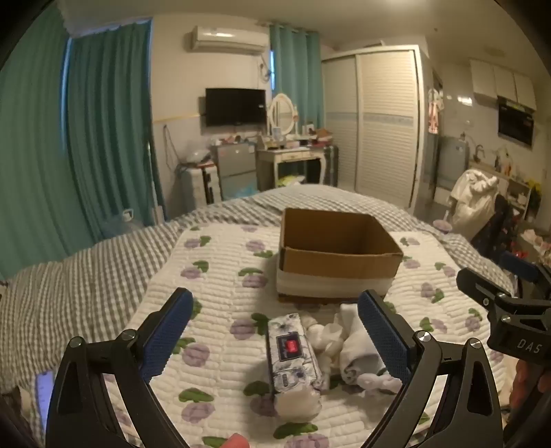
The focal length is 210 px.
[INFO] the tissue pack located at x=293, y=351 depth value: 20cm
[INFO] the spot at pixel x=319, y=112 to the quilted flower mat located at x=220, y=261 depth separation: 216cm
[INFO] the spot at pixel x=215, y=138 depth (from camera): 200cm
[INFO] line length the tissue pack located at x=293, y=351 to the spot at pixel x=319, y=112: 308cm
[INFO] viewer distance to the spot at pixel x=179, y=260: 46cm
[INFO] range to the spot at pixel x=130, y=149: 163cm
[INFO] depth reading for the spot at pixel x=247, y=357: 28cm
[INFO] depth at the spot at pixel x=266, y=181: 231cm
